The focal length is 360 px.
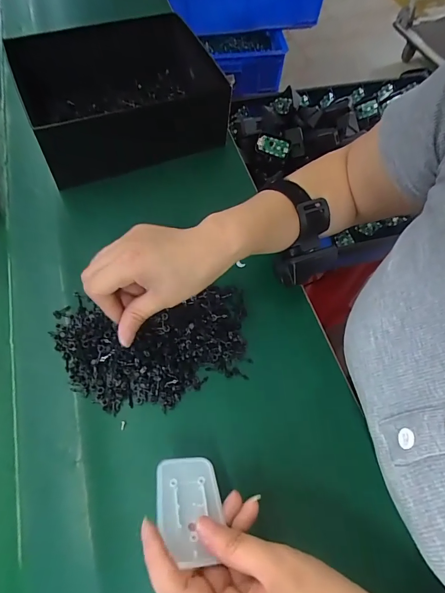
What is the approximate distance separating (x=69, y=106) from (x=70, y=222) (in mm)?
177

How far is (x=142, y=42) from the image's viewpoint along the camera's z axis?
0.477 m

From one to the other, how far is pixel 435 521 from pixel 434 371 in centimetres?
7.9

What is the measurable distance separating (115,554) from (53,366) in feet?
0.532

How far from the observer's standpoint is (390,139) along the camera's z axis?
27.7 cm

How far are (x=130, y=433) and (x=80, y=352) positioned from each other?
0.286ft

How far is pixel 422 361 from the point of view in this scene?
0.700 ft

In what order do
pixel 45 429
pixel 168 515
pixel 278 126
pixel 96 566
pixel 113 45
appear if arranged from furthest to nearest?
pixel 278 126 → pixel 113 45 → pixel 45 429 → pixel 96 566 → pixel 168 515

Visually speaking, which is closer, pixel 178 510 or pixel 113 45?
pixel 178 510

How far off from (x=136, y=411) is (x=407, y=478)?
0.711 ft

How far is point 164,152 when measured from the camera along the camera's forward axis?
463 millimetres

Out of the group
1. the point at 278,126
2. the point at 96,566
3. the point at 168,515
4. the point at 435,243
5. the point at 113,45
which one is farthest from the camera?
the point at 278,126

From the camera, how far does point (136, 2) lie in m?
0.862

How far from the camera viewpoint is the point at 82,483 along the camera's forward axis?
11.82 inches

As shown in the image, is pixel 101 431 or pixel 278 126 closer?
pixel 101 431

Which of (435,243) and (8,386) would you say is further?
(8,386)

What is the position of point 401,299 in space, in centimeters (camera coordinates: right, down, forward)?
(11.4, 0.2, 23.4)

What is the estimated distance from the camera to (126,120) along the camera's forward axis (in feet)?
1.320

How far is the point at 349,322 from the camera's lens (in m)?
0.273

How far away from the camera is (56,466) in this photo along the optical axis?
1.006 feet

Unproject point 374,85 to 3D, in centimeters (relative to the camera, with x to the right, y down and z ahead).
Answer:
(34.7, -48.1, 82.3)

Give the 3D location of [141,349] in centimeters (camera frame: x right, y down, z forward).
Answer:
(-7.6, 4.9, 34.1)

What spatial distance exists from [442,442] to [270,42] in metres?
1.222
